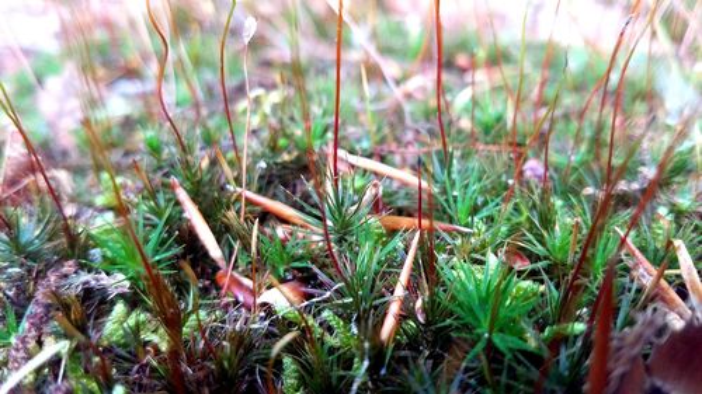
**Question:** Quick one: depth of point (x=392, y=330)?
**Answer:** 100 millimeters.

**Question:** What's the depth of the brown stalk seen at (x=153, y=278) in this frame?
**Answer:** 98 millimeters.

**Question:** the depth at the fallen dry leaf seen at (x=214, y=248)?
**Answer:** 119 millimeters.

**Question:** Is the camera closer to the green foliage seen at (x=492, y=304) than to point (x=97, y=261)? True or false?
**Answer:** True.

**Question:** What's the extra depth of point (x=534, y=233) beyond the thin red stalk seen at (x=636, y=211)?
**Answer:** 20 millimeters.

**Question:** So is point (x=31, y=279) further from the camera than 60 millimeters, would you say? True or false?
**Answer:** True.

**Question:** What's the length of the vector from the brown stalk seen at (x=153, y=278) to the green foliage seen at (x=492, y=304)?
**Answer:** 45 millimeters.

